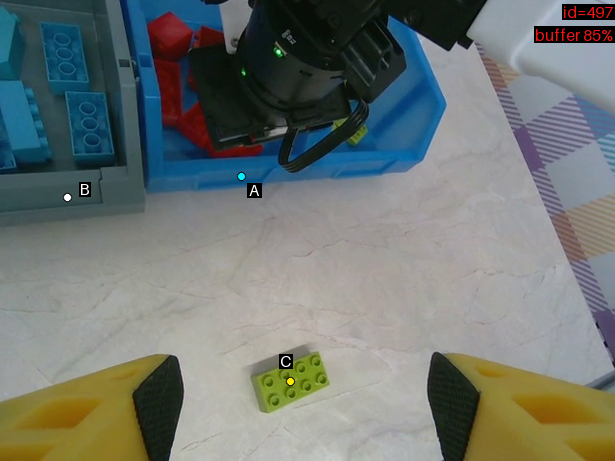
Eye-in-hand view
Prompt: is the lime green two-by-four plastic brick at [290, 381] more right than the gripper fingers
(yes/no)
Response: No

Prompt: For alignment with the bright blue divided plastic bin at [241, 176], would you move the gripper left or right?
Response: left

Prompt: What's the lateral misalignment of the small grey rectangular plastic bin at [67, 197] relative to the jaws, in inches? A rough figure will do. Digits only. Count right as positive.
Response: -7

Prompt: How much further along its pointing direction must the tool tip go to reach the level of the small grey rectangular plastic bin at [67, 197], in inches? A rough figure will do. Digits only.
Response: 8

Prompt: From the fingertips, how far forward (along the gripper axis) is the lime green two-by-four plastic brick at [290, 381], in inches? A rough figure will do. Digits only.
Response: 7

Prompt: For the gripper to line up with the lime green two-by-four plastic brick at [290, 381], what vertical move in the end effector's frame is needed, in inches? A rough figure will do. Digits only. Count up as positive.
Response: -7

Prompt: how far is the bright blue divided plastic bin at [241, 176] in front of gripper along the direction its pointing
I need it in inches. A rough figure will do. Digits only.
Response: 11

